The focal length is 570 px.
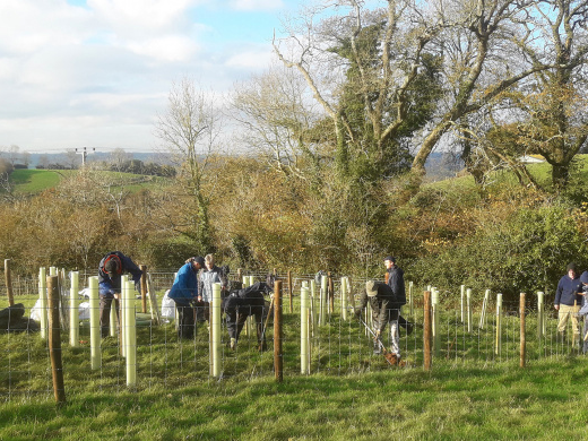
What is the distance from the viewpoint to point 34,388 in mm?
6575

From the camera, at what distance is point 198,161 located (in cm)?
2970

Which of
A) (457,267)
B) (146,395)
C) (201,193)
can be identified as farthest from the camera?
(201,193)

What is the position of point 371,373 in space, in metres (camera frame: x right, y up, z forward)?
(1.04, -2.07, 7.65)

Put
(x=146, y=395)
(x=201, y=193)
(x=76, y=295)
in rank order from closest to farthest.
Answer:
(x=146, y=395), (x=76, y=295), (x=201, y=193)

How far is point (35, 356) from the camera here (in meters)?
7.84

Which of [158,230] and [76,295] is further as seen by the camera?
[158,230]

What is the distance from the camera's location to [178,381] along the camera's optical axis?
6.98 meters

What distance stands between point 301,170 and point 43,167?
93.4 ft

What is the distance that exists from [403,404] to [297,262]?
13994 mm

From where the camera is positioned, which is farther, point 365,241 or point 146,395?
point 365,241

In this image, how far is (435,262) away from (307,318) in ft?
39.9

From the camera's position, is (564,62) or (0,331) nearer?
(0,331)

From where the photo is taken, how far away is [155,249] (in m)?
27.0

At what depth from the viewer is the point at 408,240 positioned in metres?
21.1

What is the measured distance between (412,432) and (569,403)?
8.60 ft

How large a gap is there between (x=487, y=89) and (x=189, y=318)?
61.5 ft

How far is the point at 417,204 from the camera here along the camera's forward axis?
75.1 ft

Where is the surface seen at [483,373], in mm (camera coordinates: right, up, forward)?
(2746, -2221, 8202)

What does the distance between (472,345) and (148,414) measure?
625 cm

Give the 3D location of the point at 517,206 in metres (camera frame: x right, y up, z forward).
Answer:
(7.94, 0.50, 20.11)

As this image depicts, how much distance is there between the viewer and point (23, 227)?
25.9 meters

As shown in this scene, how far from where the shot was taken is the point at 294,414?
6.11 meters
